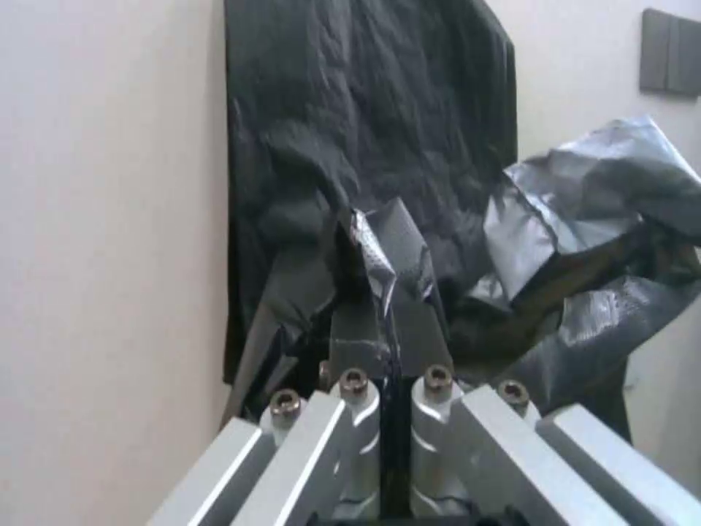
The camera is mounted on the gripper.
From the viewpoint of this photo, point (200,131) is 30.9 centimeters away.
From the viewpoint of this photo, point (282,220) is 27.9 centimeters away.
From the viewpoint of this photo, point (20,419) is 27.1 centimeters away.
From the viewpoint of this photo, point (86,26) is 26.9 centimeters away.
From the viewpoint of this photo, point (49,340) is 27.2 centimeters away.
From the viewpoint of this photo, point (206,61) is 30.7 centimeters away.
The depth at point (210,302) is 32.6 centimeters.
